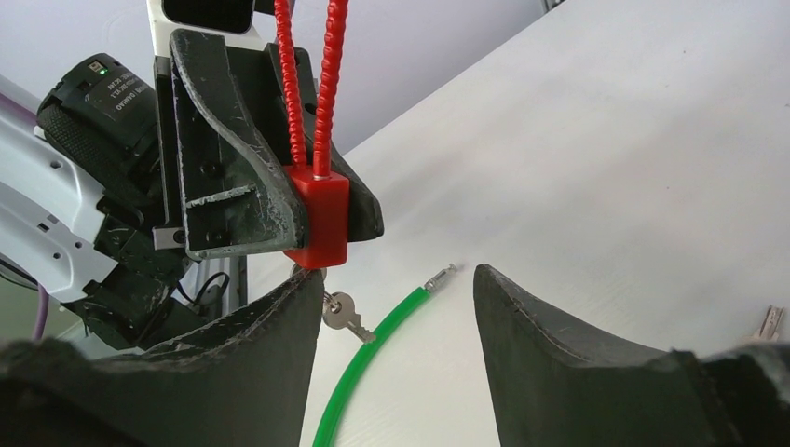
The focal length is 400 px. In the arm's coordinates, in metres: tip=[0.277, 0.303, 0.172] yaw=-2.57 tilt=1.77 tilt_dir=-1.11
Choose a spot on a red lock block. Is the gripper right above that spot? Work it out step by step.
Red lock block: at (321, 193)
Where the gripper would land: (396, 272)
Gap right in the image ≈ -0.004 m
Gap up in the image ≈ 0.001 m
Image right, in the arm's axes = (cos(yaw), sin(yaw)) = (cos(-2.57), sin(-2.57)) = (-0.841, -0.541)
Image up, in the arm's axes = (-sin(yaw), cos(yaw)) = (0.541, -0.841)
Move = gap right · image right + gap up · image up = -0.004 · (-0.841, -0.541) + 0.001 · (0.541, -0.841) = (0.004, 0.001) m
Goal = tip + move = (0.277, 0.303) + (0.004, 0.001) = (0.281, 0.304) m
Distance to move = √(0.004² + 0.001²) = 0.004 m
Lined up (within 0.02 m)? 0.004 < 0.02, so yes
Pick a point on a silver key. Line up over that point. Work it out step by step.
Silver key: at (341, 317)
Where the gripper would land: (396, 272)
Gap right in the image ≈ -0.029 m
Gap up in the image ≈ -0.004 m
Image right, in the arm's axes = (cos(yaw), sin(yaw)) = (cos(-2.57), sin(-2.57)) = (-0.841, -0.541)
Image up, in the arm's axes = (-sin(yaw), cos(yaw)) = (0.541, -0.841)
Move = gap right · image right + gap up · image up = -0.029 · (-0.841, -0.541) + (-0.004) · (0.541, -0.841) = (0.022, 0.019) m
Goal = tip + move = (0.277, 0.303) + (0.022, 0.019) = (0.299, 0.322) m
Distance to move = √(0.022² + 0.019²) = 0.029 m
Lined up before moving (within 0.02 m)? 0.029 ≥ 0.02, so no
